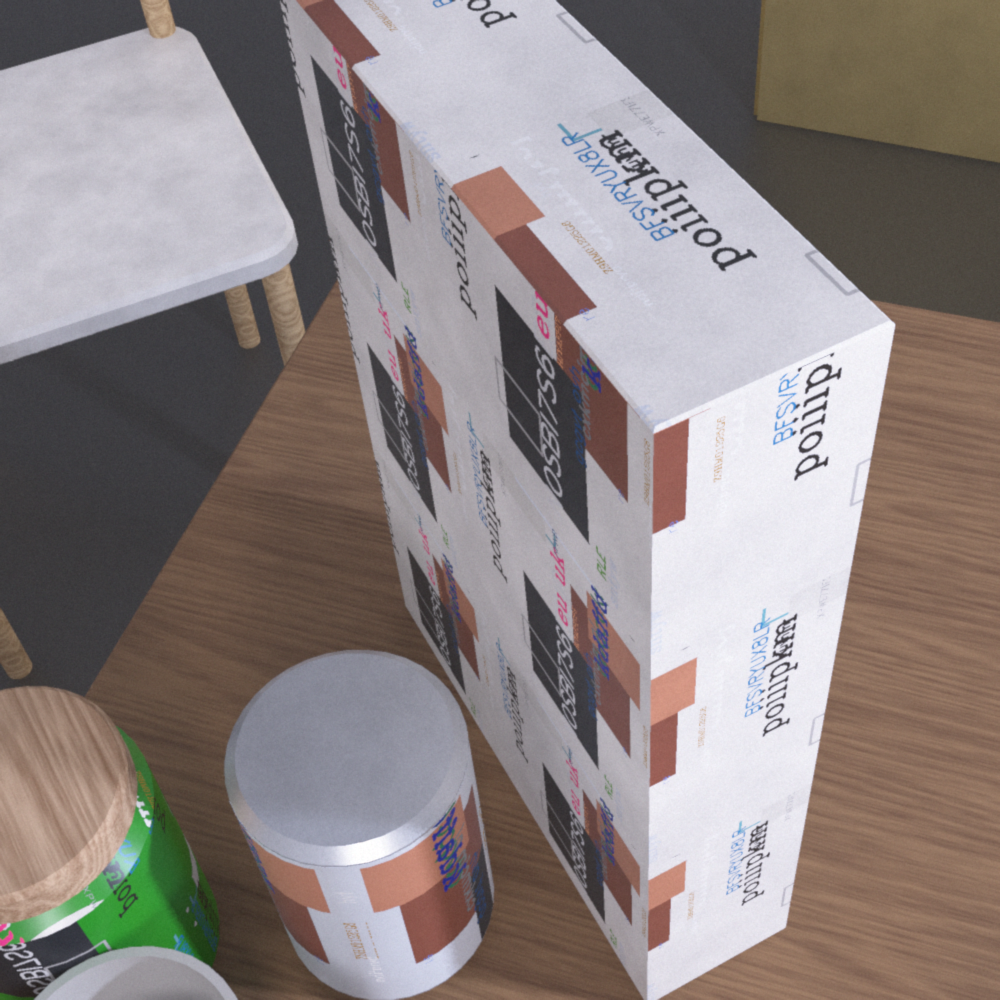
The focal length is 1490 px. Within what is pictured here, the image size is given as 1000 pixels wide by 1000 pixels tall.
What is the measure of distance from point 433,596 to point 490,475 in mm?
154

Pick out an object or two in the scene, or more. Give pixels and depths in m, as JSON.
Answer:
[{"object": "can", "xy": [365, 820], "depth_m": 0.428}]

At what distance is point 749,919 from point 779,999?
3.2cm

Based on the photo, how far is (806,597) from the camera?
13.91 inches

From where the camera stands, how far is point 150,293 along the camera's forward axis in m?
1.324

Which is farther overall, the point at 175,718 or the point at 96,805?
the point at 175,718

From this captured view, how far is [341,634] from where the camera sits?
605 millimetres

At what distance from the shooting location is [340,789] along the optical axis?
0.435 metres

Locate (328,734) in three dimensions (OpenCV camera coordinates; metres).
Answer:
(-0.052, 0.071, 0.448)

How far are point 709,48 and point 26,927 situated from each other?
2078 mm

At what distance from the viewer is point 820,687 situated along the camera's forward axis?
392 millimetres

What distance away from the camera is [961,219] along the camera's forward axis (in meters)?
1.990

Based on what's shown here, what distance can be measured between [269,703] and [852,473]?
0.687ft

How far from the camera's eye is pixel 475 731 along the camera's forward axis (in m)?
0.572

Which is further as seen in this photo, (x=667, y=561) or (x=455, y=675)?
(x=455, y=675)

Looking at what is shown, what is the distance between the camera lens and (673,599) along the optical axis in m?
0.324

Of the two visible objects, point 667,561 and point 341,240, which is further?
point 341,240

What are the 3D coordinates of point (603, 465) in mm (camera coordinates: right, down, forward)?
(22, -7, 313)
